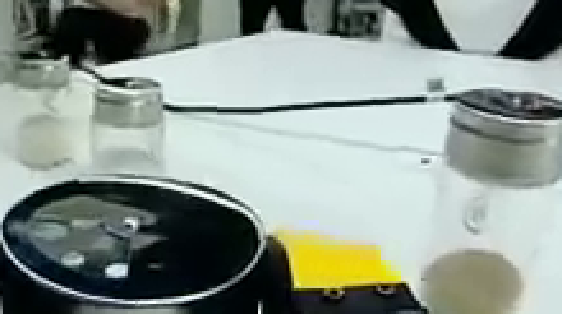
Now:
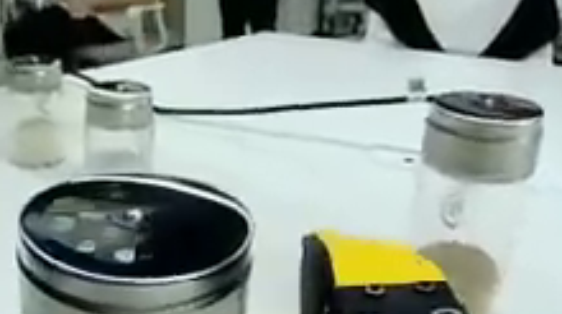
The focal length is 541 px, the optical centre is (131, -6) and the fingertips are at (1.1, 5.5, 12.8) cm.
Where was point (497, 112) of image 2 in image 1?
[523, 112]
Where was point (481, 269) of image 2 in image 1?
[504, 278]
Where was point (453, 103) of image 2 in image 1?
[477, 102]
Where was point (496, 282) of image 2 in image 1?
[520, 291]
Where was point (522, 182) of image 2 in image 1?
[550, 186]
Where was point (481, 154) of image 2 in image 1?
[510, 156]
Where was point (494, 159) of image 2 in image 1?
[523, 161]
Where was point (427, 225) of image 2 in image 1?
[450, 231]
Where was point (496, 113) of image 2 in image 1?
[523, 113]
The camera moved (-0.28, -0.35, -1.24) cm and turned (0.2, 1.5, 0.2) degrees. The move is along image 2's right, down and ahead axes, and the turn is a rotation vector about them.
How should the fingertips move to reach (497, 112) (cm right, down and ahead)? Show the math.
Same point in image 1: (523, 112)
Lens distortion: too large to triangulate
Depth by eye: about 17.2 cm
Right of the camera: about 14.3 cm
Down from the camera: about 4.6 cm
Offset = (right, down, depth) - fingertips = (14.3, 4.6, 17.2) - (1.1, 5.5, 12.8) = (13.2, -0.9, 4.4) cm
Between the fingers? no
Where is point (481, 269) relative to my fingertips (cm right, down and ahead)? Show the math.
Same point in image 1: (504, 278)
Lens distortion: too large to triangulate
Depth by eye: about 16.6 cm
Right of the camera: about 14.4 cm
Down from the camera: about 11.3 cm
Offset = (right, down, depth) - fingertips = (14.4, 11.3, 16.6) - (1.1, 5.5, 12.8) = (13.3, 5.8, 3.8) cm
Between the fingers? no
